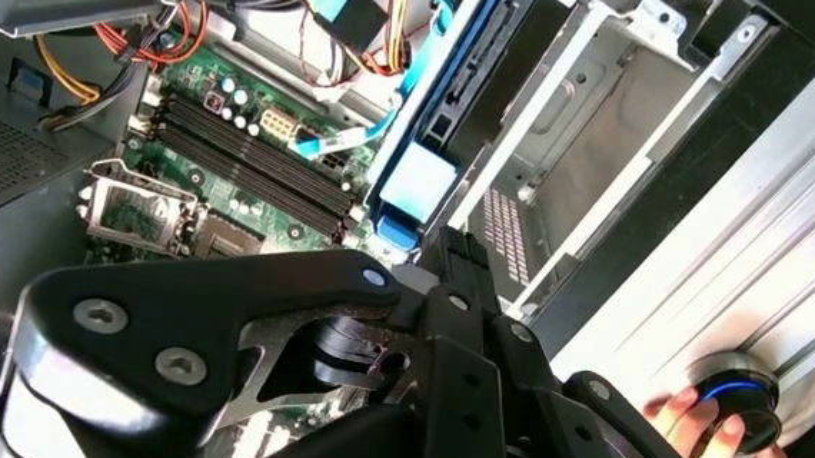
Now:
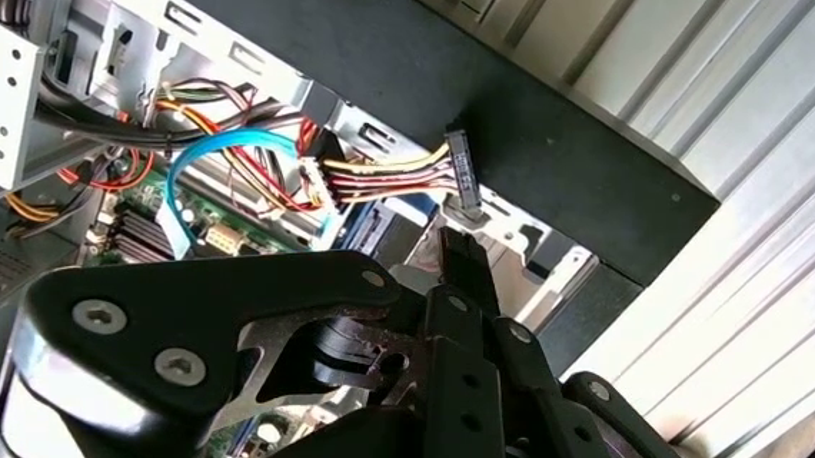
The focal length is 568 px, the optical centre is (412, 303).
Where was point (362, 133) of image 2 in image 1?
out of view
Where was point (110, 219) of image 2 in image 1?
[156, 101]
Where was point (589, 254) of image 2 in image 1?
[765, 23]
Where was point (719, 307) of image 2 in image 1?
[800, 191]
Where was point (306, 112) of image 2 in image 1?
out of view
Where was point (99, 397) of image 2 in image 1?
on the gripper
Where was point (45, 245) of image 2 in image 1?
[79, 140]
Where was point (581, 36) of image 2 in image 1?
out of view
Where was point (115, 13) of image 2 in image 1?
out of view
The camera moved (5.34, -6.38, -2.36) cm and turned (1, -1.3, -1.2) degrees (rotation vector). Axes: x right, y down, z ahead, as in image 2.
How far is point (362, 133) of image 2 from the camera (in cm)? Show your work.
Match in image 1: out of view, so can't triangulate
Depth ≈ 18.3 cm
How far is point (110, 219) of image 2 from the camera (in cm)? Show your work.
Match in image 1: (156, 101)
Lens distortion: small
Without the rotation = (156, 101) rotated by (-1, 1.3, 1.2) degrees = (177, 109)
Disparity in y = 109 - 219 = -110 px
Pixels from centre = 109 - 303 = -194 px
Depth = (focal length * move down - pixels from centre * move ahead) / disparity = (568 * (-6.38) - (-194) * (-2.36)) / (-110) = (-3623.84 - 457.84) / (-110) = -4081.68 / (-110) = 37.1 cm
